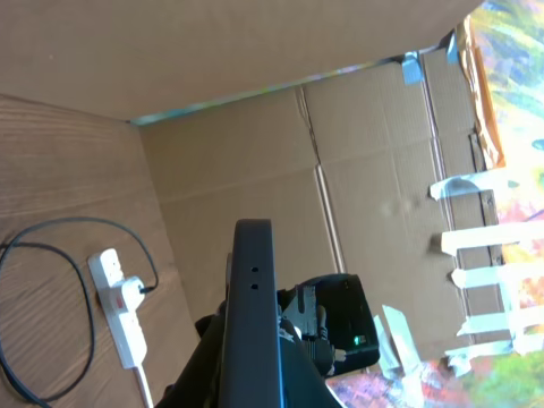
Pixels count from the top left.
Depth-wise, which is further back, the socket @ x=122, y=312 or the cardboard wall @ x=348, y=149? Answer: cardboard wall
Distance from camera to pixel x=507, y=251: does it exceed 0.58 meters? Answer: Yep.
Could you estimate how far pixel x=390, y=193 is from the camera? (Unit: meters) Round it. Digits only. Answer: 0.98
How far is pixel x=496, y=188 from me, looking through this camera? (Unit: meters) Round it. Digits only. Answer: 0.98
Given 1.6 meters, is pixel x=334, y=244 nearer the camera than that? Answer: Yep.
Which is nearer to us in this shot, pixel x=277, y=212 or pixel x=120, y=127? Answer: pixel x=120, y=127
